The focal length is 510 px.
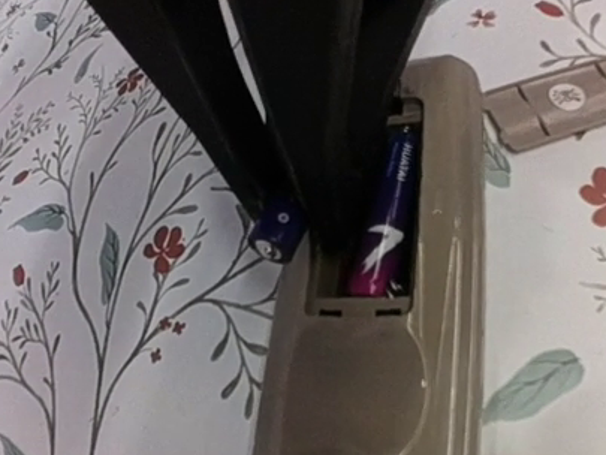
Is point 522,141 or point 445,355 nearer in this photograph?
point 445,355

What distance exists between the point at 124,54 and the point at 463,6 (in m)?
0.146

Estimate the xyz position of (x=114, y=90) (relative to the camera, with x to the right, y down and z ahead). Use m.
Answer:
(-0.081, -0.058, 0.204)

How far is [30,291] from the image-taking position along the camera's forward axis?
16.7 centimetres

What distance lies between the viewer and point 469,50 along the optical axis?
0.158m

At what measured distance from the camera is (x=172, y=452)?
4.90 inches

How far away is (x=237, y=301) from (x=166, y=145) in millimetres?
69

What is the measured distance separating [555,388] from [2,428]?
0.554ft

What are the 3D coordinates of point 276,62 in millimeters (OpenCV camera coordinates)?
(-4, -26, 77)

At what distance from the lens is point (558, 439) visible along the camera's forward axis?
0.098 meters

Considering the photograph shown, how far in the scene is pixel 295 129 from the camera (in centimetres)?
8.7

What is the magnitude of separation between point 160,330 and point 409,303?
3.02 inches

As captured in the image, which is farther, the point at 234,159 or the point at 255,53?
the point at 234,159

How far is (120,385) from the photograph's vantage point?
0.454 feet

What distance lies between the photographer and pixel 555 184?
127mm

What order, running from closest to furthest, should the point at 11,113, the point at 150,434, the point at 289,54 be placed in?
the point at 289,54
the point at 150,434
the point at 11,113

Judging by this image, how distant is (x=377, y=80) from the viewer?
0.107 m

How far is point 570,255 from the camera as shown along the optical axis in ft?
0.384

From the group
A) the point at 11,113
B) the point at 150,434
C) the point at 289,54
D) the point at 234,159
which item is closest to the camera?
the point at 289,54

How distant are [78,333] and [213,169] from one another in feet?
0.225

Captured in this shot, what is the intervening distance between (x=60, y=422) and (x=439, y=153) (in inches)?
5.27

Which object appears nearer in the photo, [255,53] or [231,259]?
[255,53]

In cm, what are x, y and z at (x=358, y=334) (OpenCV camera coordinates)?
(1.1, 2.2, 10.2)
